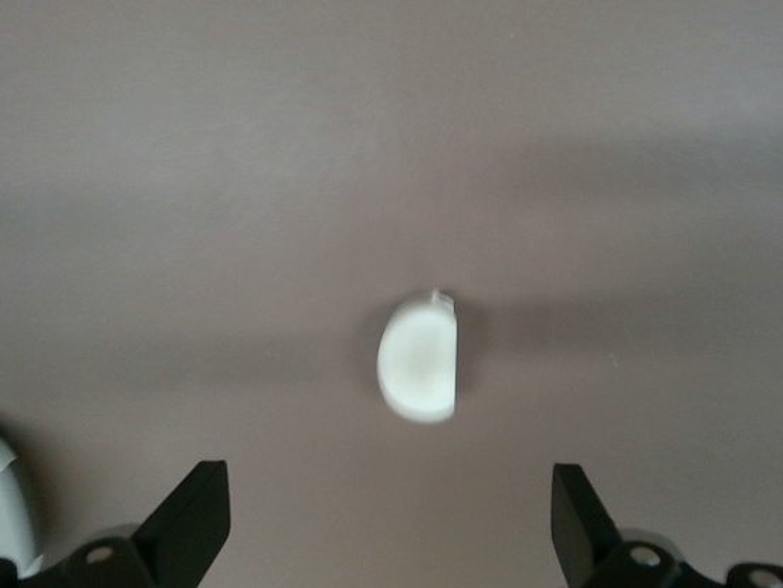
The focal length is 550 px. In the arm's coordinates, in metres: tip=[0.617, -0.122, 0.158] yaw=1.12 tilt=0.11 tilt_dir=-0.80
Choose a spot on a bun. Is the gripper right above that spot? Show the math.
Bun: at (417, 361)
Spot straight below the gripper: (415, 352)
Gap right in the image ≈ 0.001 m
Gap up in the image ≈ -0.005 m
Image right, in the arm's axes = (cos(yaw), sin(yaw)) = (cos(1.12), sin(1.12)) = (0.436, 0.900)
Image up, in the arm's axes = (-sin(yaw), cos(yaw)) = (-0.900, 0.436)
Move = gap right × image right + gap up × image up = 0.001 × (0.436, 0.900) + (-0.005) × (-0.900, 0.436) = (0.005, -0.001) m
Target = tip + move = (0.617, -0.122) + (0.005, -0.001) = (0.622, -0.123) m
Distance to move = √(0.005² + (-0.001)²) = 0.005 m
Lined up (within 0.02 m)? 0.005 < 0.02, so yes
